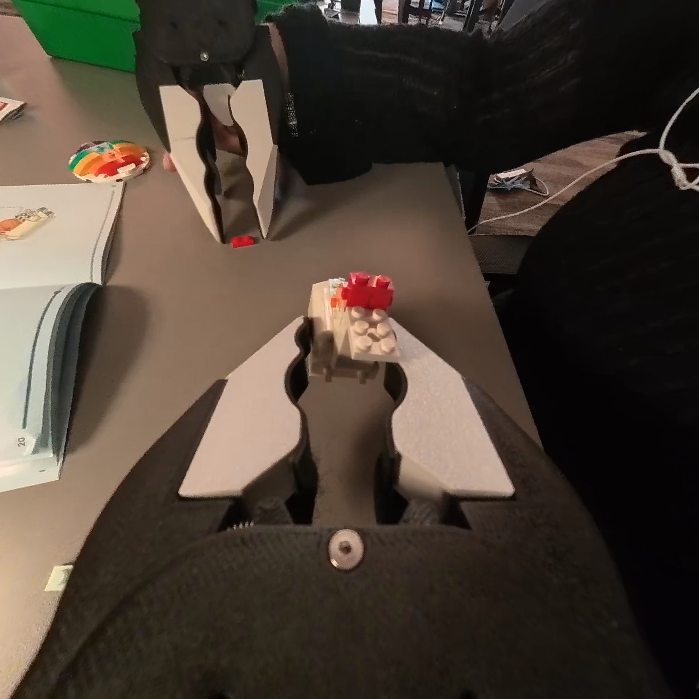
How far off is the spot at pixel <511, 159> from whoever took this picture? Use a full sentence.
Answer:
The spot at pixel <511, 159> is at a depth of 30.9 cm.
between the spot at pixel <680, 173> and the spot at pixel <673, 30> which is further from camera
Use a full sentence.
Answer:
Measured from the camera, the farther of the spot at pixel <680, 173> and the spot at pixel <673, 30> is the spot at pixel <673, 30>.
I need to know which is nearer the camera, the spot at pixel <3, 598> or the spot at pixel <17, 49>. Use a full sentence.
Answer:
Weighing the spot at pixel <3, 598> against the spot at pixel <17, 49> for camera distance, the nearer is the spot at pixel <3, 598>.
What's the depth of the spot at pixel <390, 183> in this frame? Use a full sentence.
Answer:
In this image, the depth of the spot at pixel <390, 183> is roughly 30.2 cm.
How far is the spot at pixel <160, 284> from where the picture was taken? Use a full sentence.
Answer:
The estimated depth of the spot at pixel <160, 284> from the camera is 20.5 cm.
